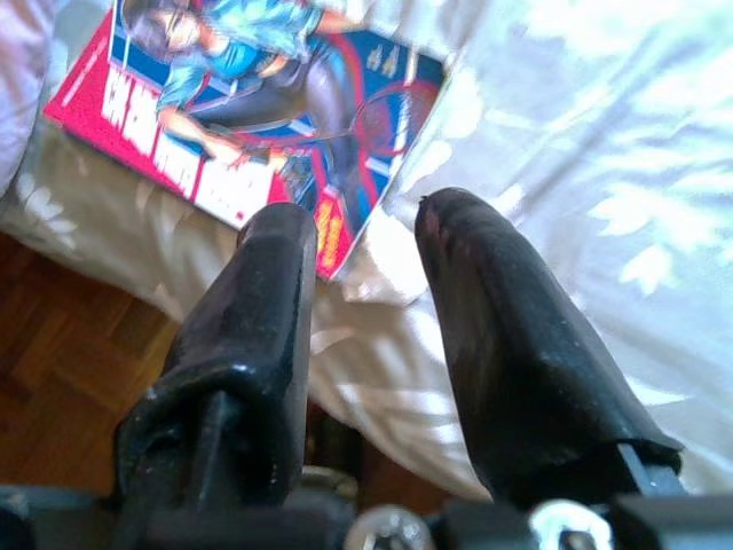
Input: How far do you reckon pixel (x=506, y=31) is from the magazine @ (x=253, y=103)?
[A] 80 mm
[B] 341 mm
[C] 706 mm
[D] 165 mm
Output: [D]
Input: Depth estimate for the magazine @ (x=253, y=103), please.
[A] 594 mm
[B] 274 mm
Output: [B]
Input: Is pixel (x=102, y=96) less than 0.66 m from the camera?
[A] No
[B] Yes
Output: [B]
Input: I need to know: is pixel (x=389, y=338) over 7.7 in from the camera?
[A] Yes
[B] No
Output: [A]
